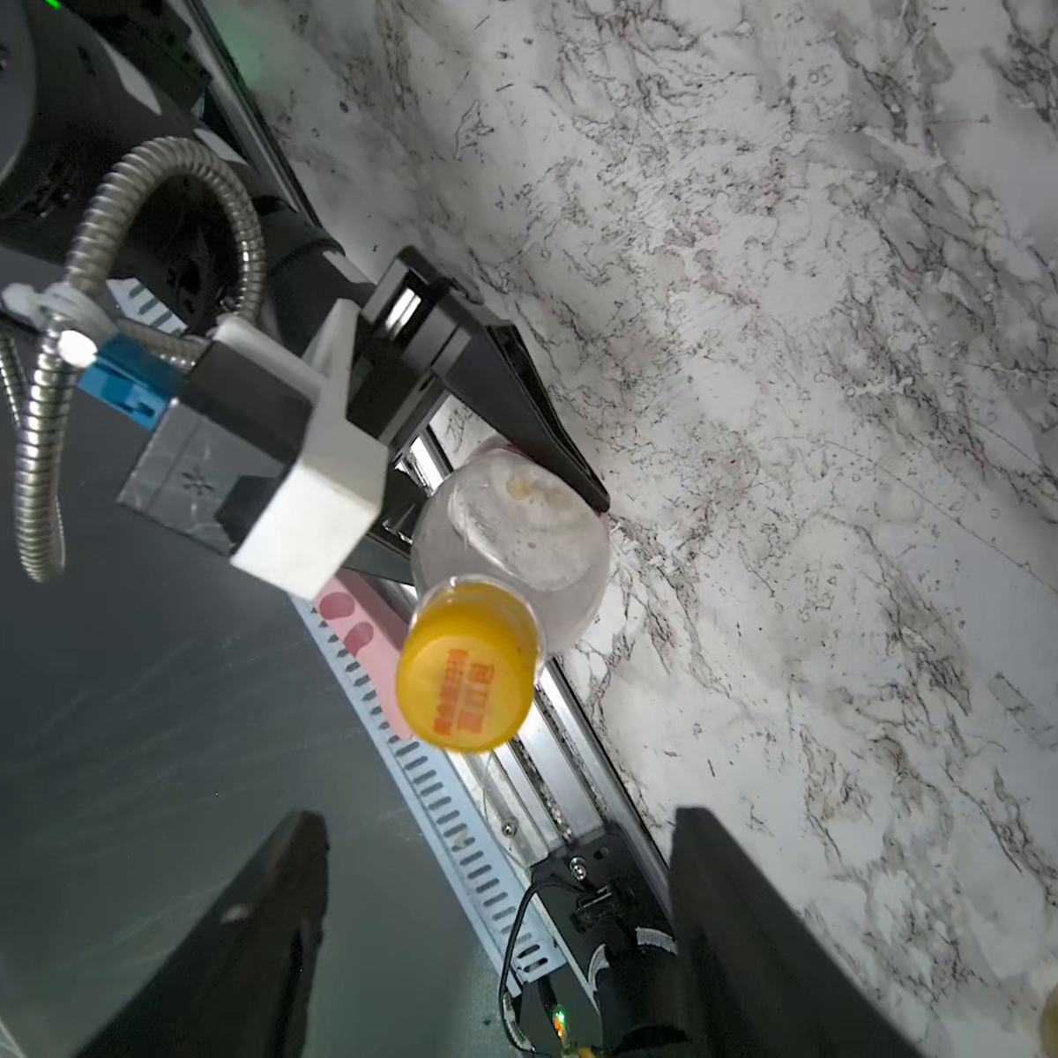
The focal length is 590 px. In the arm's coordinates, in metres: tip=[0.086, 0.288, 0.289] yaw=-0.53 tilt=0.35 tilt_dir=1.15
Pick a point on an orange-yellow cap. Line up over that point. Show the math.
Orange-yellow cap: pixel (473, 641)
Spot straight below the gripper: (528, 547)
Offset right in the image: about -0.009 m
Offset up in the image: about 0.025 m (as if seen from straight overhead; perspective puts the point's pixel below the landing spot)
Image right, in the arm's axes = (cos(yaw), sin(yaw)) = (cos(-0.53), sin(-0.53)) = (0.863, -0.506)
Image up, in the arm's axes = (-sin(yaw), cos(yaw)) = (0.506, 0.863)
Move = offset right * image right + offset up * image up = -0.009 * (0.863, -0.506) + 0.025 * (0.506, 0.863) = (0.005, 0.026) m
New position = tip + move = (0.086, 0.288) + (0.005, 0.026) = (0.091, 0.314) m
Length of the move = sqrt(0.005^2 + 0.026^2) = 0.026 m
Lined up before moving (within 0.02 m)? 0.026 >= 0.02, so no
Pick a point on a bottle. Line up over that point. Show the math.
Bottle: pixel (508, 541)
Spot straight below the gripper: (528, 547)
Offset right in the image: about -0.004 m
Offset up in the image: about 0.033 m
Image right, in the arm's axes = (cos(yaw), sin(yaw)) = (cos(-0.53), sin(-0.53)) = (0.863, -0.506)
Image up, in the arm's axes = (-sin(yaw), cos(yaw)) = (0.506, 0.863)
Move = offset right * image right + offset up * image up = -0.004 * (0.863, -0.506) + 0.033 * (0.506, 0.863) = (0.013, 0.031) m
New position = tip + move = (0.086, 0.288) + (0.013, 0.031) = (0.099, 0.319) m
Length of the move = sqrt(0.013^2 + 0.031^2) = 0.034 m
Lined up before moving (within 0.02 m)? 0.034 >= 0.02, so no
